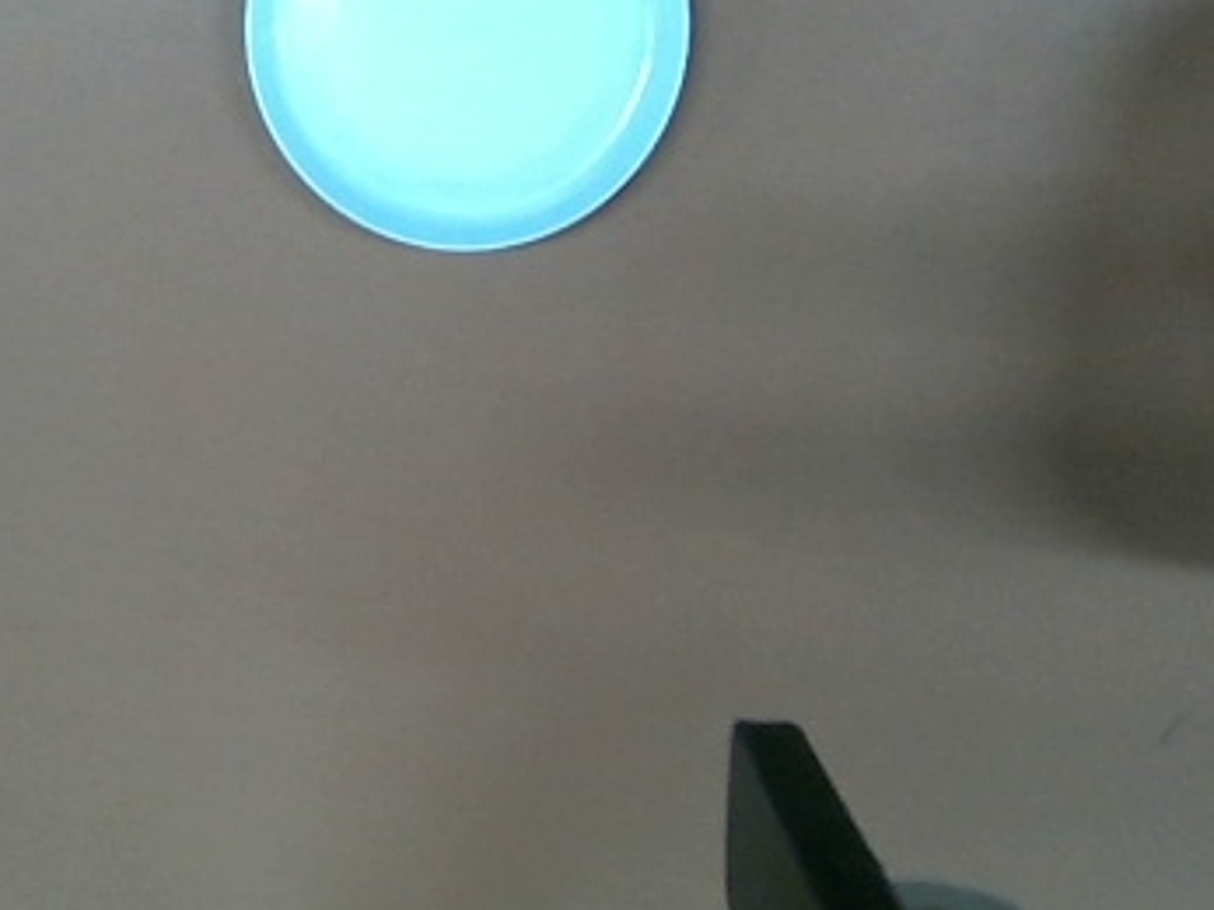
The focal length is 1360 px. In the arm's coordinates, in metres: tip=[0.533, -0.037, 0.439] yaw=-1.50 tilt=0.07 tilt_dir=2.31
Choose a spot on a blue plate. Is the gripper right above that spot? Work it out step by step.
Blue plate: at (463, 26)
Where the gripper would land: (450, 289)
Error right in the image ≈ 0.008 m
Error up in the image ≈ 0.115 m
Image right, in the arm's axes = (cos(yaw), sin(yaw)) = (cos(-1.50), sin(-1.50)) = (0.071, -0.997)
Image up, in the arm's axes = (-sin(yaw), cos(yaw)) = (0.997, 0.071)
Move = error right × image right + error up × image up = 0.008 × (0.071, -0.997) + 0.115 × (0.997, 0.071) = (0.115, 0.000) m
Target = tip + move = (0.533, -0.037) + (0.115, 0.000) = (0.648, -0.037) m
Distance to move = √(0.115² + 0.000²) = 0.115 m
Lined up (within 0.02 m)? 0.115 ≥ 0.02, so no
